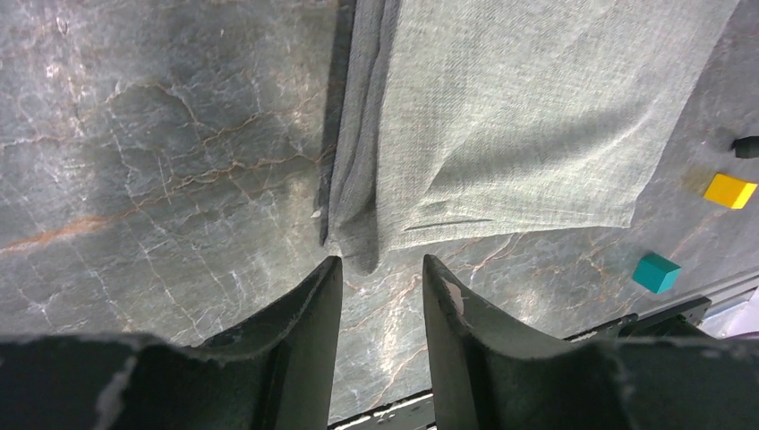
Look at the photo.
Along the approach axis, how far is the yellow cube ahead of the jaws? Tell me briefly.
Approx. 16.0 centimeters.
Along the approach axis, how far is the cloth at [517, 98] ahead of the jaws? Tell me briefly.
Approx. 9.2 centimeters.
Does the hand's line of travel pass the cloth at a distance of 3 centimeters or less? (yes/no)
no
distance left right from fingers to the yellow cube? Tell me briefly.
Something like 32.2 centimeters to the right.
